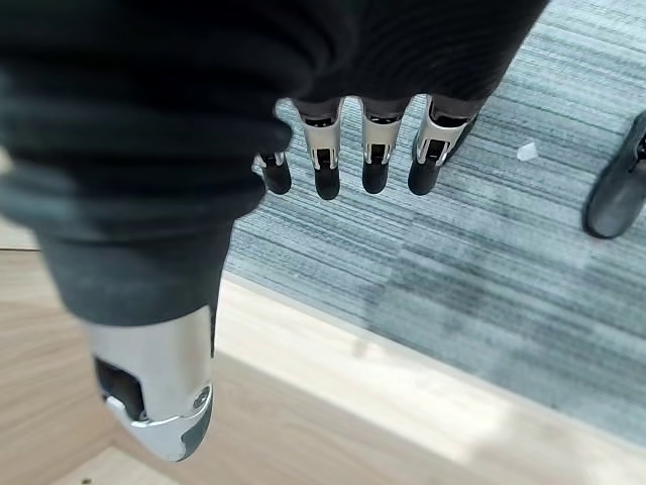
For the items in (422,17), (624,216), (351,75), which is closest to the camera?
(422,17)

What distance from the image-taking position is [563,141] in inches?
18.45

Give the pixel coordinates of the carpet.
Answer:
[504,283]

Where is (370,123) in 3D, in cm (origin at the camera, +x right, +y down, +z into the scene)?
(2.8, -5.9, 14.1)

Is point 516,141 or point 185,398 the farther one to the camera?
point 516,141

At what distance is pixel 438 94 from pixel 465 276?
0.468 metres

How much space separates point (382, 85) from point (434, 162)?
8.8 cm

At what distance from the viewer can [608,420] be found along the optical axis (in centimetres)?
46.7

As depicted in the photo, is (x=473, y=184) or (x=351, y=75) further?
(x=473, y=184)

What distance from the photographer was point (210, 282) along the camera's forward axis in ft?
0.265

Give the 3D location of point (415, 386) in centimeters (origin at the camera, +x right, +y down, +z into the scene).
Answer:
(15.7, 18.9, 46.7)

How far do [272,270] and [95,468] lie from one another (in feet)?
1.337

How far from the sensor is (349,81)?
85mm

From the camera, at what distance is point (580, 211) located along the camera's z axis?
46.8 centimetres

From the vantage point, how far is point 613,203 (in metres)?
0.435

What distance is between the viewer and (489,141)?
1.605 ft

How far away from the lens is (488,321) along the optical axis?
1.638 ft

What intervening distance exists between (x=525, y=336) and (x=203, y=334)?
54.9 centimetres
